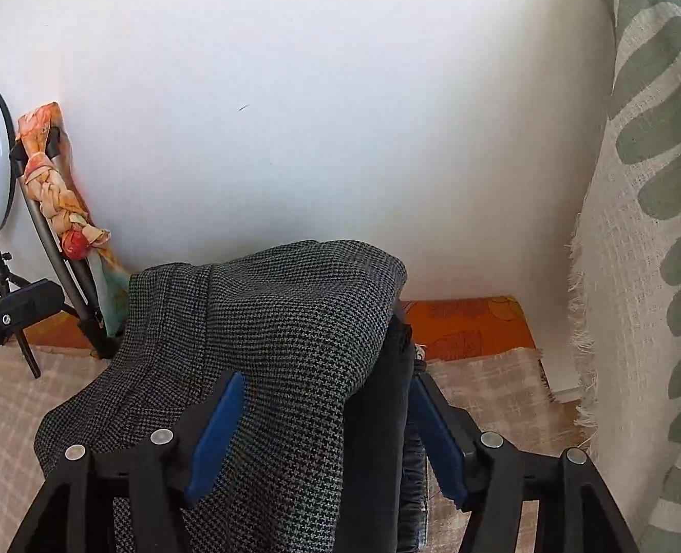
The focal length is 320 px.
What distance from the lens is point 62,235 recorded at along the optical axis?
0.229 m

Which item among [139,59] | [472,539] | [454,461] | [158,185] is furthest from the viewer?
[158,185]

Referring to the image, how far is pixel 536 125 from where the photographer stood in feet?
0.748

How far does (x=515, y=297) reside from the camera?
371 millimetres

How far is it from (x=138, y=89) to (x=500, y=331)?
47.7cm

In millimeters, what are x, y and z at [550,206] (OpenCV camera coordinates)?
(227, -78, 279)

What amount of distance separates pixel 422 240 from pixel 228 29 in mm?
275

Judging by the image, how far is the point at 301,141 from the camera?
260 mm

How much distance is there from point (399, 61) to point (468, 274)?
24.2cm

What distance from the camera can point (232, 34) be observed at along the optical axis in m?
0.192

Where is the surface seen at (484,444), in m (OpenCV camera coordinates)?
(0.038, 0.043, 0.068)

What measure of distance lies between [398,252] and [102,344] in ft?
1.254

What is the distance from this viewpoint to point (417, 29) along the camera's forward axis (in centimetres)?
18.9

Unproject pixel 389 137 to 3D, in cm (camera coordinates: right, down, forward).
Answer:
(4.3, -12.1, 25.4)

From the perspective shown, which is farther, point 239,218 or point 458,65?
point 239,218

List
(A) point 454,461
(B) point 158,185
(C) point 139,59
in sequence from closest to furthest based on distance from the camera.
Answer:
(A) point 454,461
(C) point 139,59
(B) point 158,185

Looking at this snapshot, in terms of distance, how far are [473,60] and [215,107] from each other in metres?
0.225

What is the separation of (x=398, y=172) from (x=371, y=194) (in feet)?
0.112

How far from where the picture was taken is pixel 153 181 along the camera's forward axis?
28.2 centimetres

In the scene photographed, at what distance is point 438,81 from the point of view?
217 millimetres

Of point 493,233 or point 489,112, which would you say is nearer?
point 489,112

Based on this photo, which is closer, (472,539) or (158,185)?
(472,539)

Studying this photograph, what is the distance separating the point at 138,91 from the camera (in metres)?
0.215
